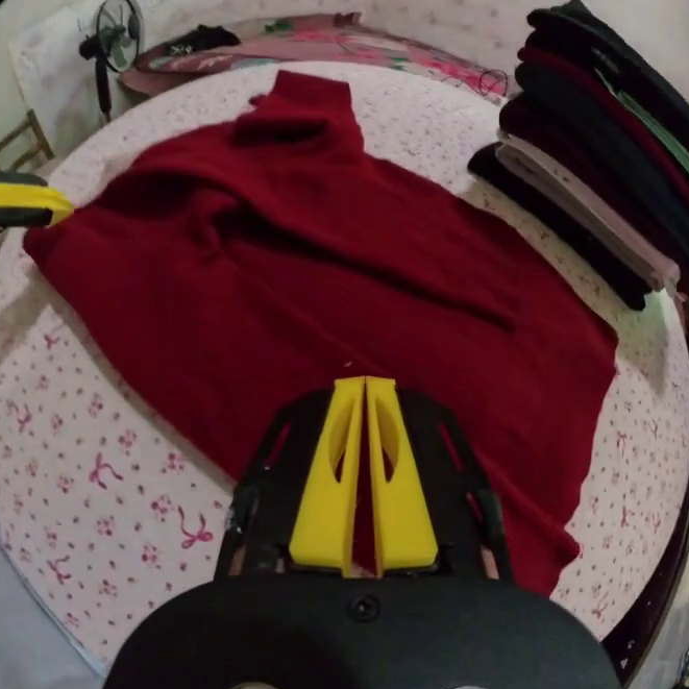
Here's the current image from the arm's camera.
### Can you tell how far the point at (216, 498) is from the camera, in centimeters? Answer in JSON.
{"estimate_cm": 18.1}

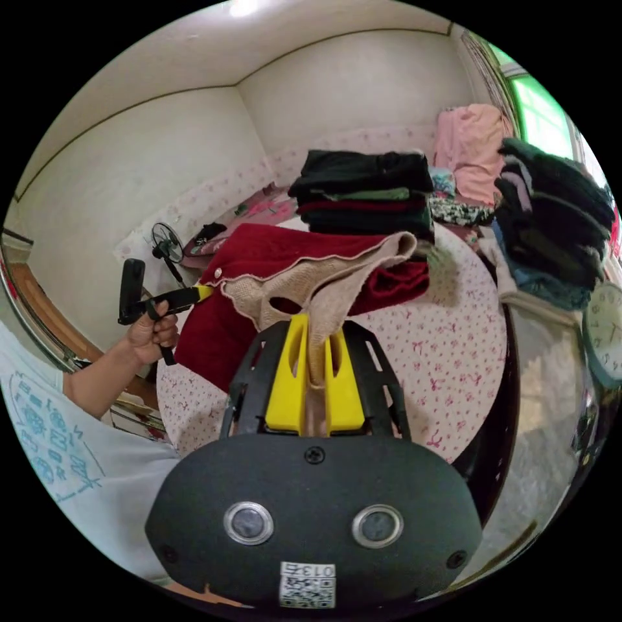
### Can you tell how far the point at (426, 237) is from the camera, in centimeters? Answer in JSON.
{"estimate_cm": 39.1}

